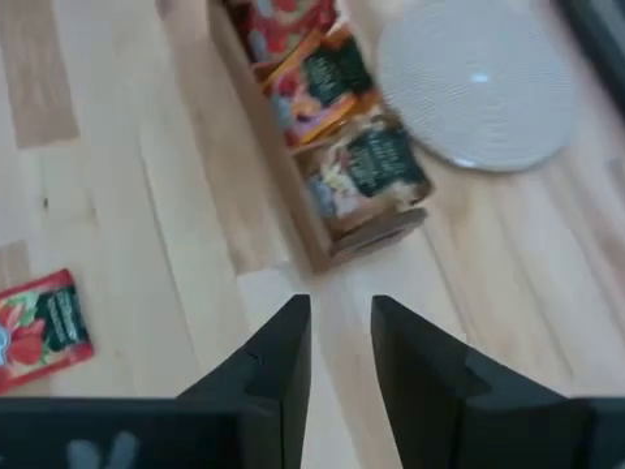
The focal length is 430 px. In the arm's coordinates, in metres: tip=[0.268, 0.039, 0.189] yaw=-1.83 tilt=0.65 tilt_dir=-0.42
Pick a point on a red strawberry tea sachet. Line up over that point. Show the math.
Red strawberry tea sachet: pixel (26, 334)
Going straight down, the gripper lands at: (281, 342)
Gap right in the picture ≈ -0.174 m
Gap up in the picture ≈ 0.002 m
Picture right, in the arm's axes = (cos(yaw), sin(yaw)) = (cos(-1.83), sin(-1.83)) = (-0.256, -0.967)
Picture up, in the arm's axes = (-sin(yaw), cos(yaw)) = (0.967, -0.256)
Move = gap right × picture right + gap up × picture up = -0.174 × (-0.256, -0.967) + 0.002 × (0.967, -0.256) = (0.046, 0.168) m
New position = tip + move = (0.268, 0.039) + (0.046, 0.168) = (0.314, 0.207) m
Distance to move = √(0.046² + 0.168²) = 0.174 m
Lined up already (within 0.02 m)? 0.174 ≥ 0.02, so no
